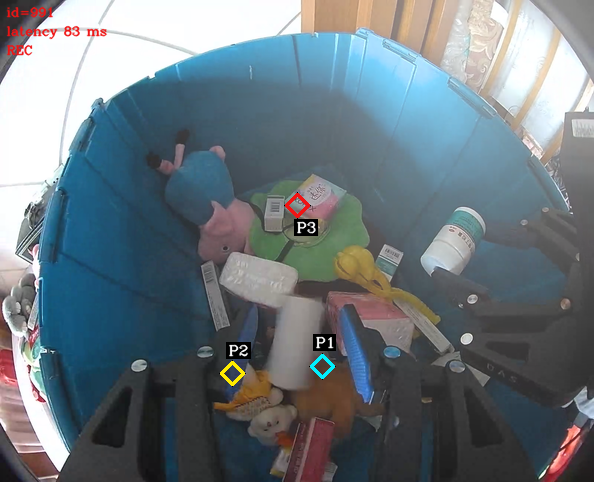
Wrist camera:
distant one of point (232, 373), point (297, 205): point (297, 205)
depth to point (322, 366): 9.1in
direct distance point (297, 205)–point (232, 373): 11.7in
